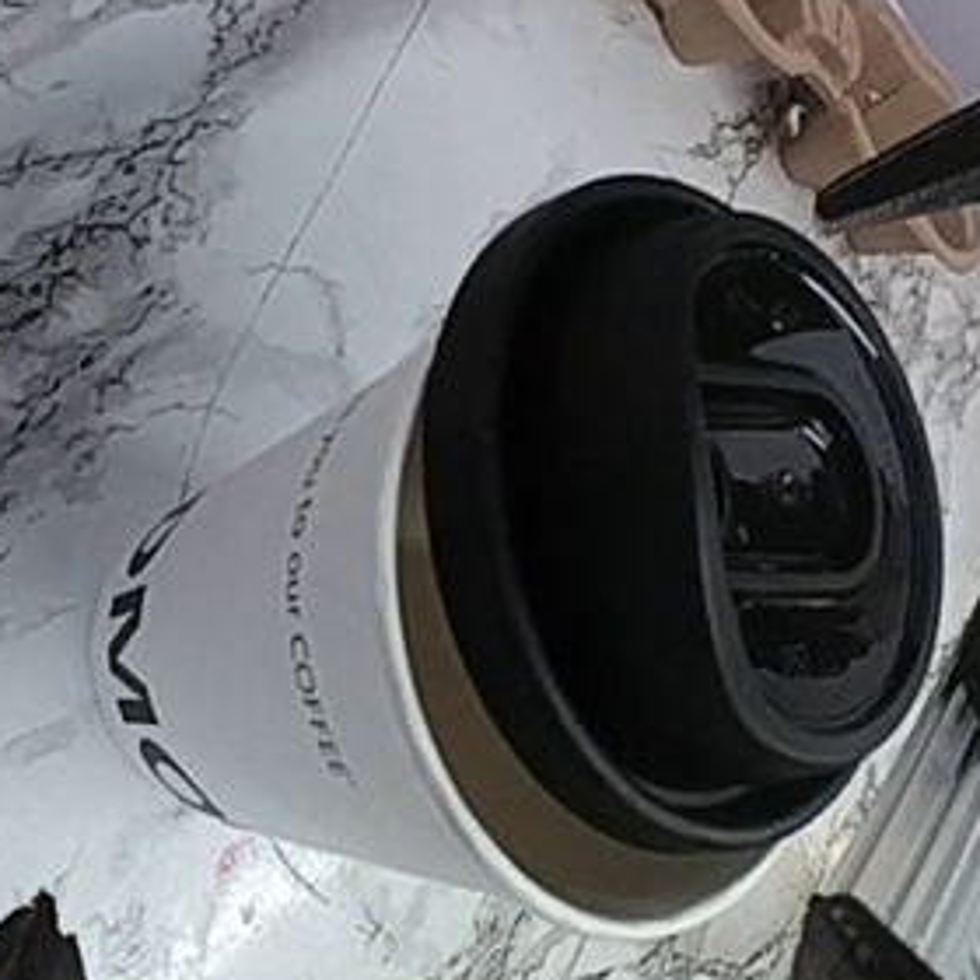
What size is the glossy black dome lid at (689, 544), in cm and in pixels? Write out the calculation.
Real size ≈ 8.0 cm
Edge pixels: (617, 179), (749, 842)
Size in the image = √((749 − 617)² + (842 − 179)²) = 676 px
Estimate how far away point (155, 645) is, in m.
0.18
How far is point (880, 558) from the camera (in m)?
0.14
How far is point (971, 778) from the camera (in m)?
0.40
